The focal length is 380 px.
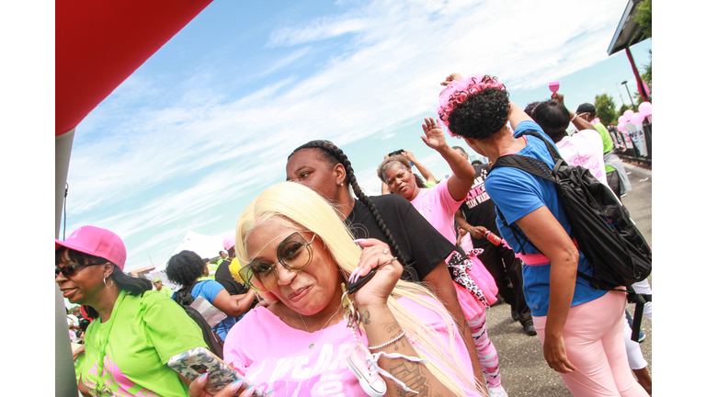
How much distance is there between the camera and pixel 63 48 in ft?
4.88

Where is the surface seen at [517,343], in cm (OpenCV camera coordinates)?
(187, 165, 432)

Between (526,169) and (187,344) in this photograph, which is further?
(187,344)

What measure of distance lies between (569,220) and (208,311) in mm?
2818

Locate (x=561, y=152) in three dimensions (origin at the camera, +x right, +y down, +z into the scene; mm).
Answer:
(1736, -387, 3164)

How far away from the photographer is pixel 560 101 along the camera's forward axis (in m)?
3.23

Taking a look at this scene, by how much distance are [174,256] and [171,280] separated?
267 millimetres

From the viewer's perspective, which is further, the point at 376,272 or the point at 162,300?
the point at 162,300

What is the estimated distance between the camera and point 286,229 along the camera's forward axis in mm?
1420

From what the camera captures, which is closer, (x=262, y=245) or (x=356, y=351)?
(x=356, y=351)

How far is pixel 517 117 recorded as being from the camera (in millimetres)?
2250

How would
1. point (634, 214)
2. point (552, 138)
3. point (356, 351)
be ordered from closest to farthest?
point (356, 351), point (552, 138), point (634, 214)

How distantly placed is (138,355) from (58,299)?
2.03 ft

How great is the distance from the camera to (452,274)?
2570 millimetres

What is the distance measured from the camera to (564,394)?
302cm

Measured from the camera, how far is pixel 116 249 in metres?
2.42

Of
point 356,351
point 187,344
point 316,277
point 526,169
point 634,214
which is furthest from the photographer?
point 634,214

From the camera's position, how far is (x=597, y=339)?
1.74 m

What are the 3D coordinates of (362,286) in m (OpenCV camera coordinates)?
(0.03, 0.27, 1.18)

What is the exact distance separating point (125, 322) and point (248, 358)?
1.15 metres

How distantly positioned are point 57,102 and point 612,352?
9.38 ft

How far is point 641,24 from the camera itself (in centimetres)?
1273

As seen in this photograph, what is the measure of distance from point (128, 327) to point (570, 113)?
12.3 feet
